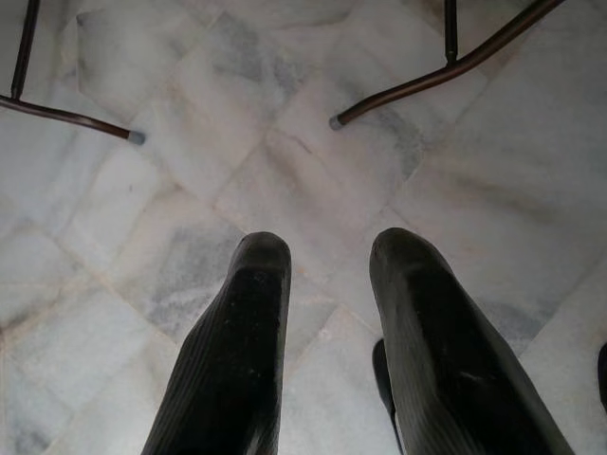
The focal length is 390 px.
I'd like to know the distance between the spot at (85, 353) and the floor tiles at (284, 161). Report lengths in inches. Around 21 in.
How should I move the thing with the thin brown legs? Grip it firmly by its frame and lift it rather than dragging it, so the leg tips don't scrape.
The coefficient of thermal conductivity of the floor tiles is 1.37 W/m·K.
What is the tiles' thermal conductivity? The tiles' thermal conductivity is 1.37 W/m·K.
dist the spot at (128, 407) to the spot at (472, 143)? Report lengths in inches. Around 32 in.
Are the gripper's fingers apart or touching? Apart
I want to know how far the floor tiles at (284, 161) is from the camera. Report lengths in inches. Around 30 in.
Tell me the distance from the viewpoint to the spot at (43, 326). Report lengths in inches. Around 31 in.
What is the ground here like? It is a floor of marble-look tiles with grey and pinkish veining.
